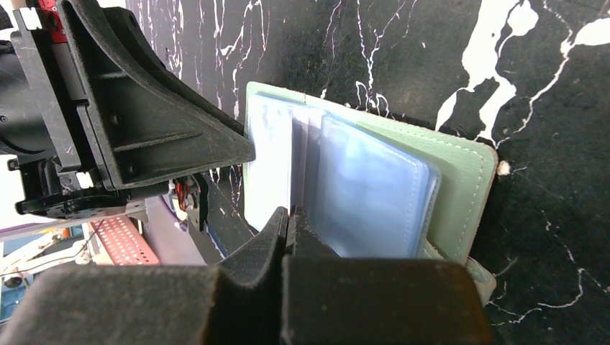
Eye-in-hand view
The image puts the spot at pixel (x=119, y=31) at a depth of 19 centimeters.
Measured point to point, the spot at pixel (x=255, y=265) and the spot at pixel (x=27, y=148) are 19 centimeters apart.
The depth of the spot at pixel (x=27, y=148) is 18 centimeters.
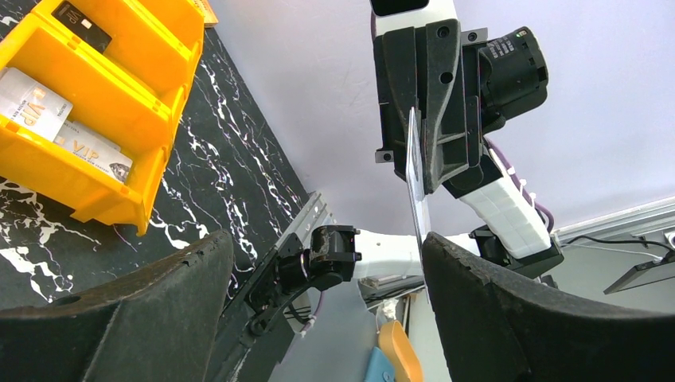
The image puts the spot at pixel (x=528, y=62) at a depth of 28 centimeters.
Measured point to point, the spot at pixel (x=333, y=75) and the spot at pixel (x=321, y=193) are 27 centimeters apart.
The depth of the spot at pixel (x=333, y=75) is 70 centimeters.
